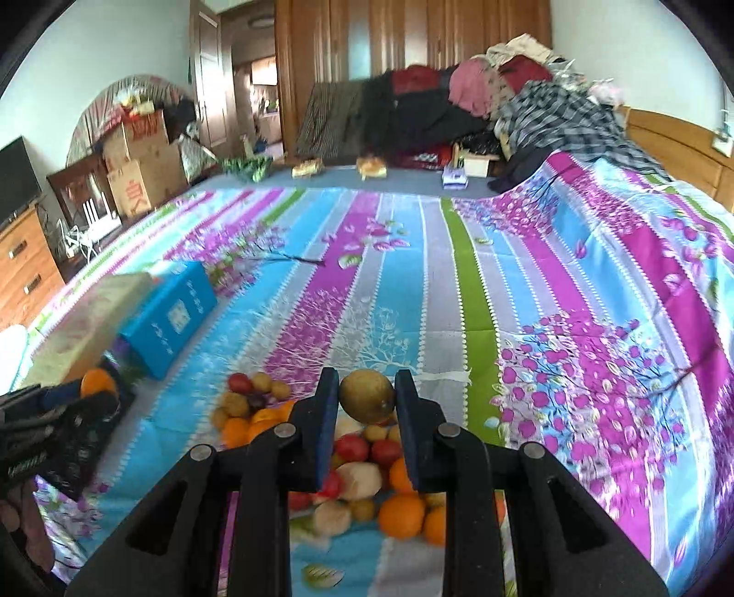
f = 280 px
Q: Work out how far the point at (311, 532) is from the brown fruit at (367, 397). Report lengths in cm.
A: 18.3
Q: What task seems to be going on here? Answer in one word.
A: Sorting
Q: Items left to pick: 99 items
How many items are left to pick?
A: There are 99 items left to pick.
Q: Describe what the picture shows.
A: A black gripper holds a round brown item above a pile of colorful produce on a striped, floral-patterned bed, with clothes and boxes in the background.
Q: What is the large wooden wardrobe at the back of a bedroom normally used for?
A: Storing clothes
